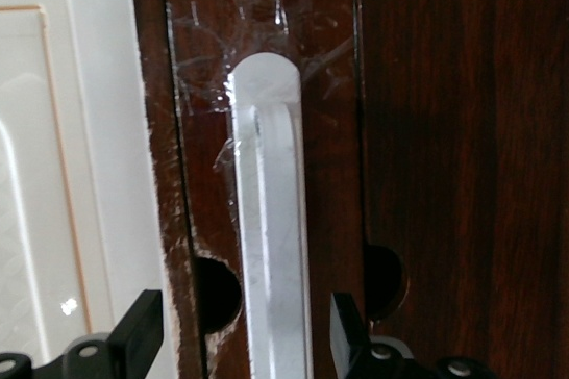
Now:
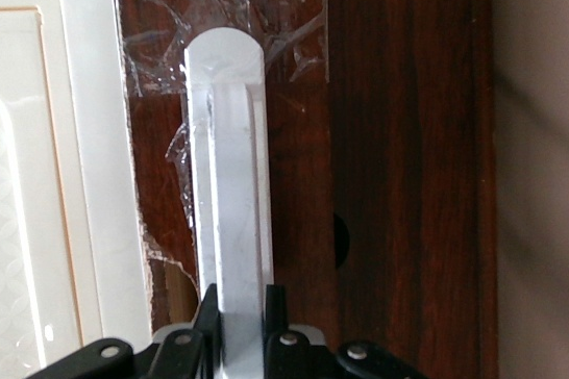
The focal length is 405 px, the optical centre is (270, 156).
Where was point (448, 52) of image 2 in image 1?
[534, 58]
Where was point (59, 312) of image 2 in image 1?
hidden
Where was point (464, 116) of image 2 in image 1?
[549, 135]
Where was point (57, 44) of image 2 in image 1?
[65, 50]
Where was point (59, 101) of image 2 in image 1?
[69, 118]
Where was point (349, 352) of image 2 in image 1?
on the gripper
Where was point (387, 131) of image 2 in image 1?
[456, 154]
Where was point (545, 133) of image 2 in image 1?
out of view
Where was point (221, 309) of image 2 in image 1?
moved
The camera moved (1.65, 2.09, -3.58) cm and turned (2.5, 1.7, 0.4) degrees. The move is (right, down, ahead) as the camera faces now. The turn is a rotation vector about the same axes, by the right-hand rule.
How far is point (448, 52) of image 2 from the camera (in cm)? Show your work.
Match in image 1: (534, 58)
Lens distortion: small
Corrected for the turn = (534, 58) rotated by (-2.5, -1.7, -0.4) degrees = (514, 76)
Shift in x = 514 − 448 = 66 px
Pixels from centre = 514 − 270 = 244 px
Depth = (focal length × move right − pixels from centre × move ahead) ÷ shift = (405 × 1.65 − 244 × (-3.58)) ÷ 66 = (668.25 − (-873.52)) ÷ 66 = 1541.77 ÷ 66 = 23.4 cm
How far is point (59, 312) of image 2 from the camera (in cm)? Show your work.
Match in image 1: hidden, so can't triangulate
Estimated depth ≈ 22.6 cm
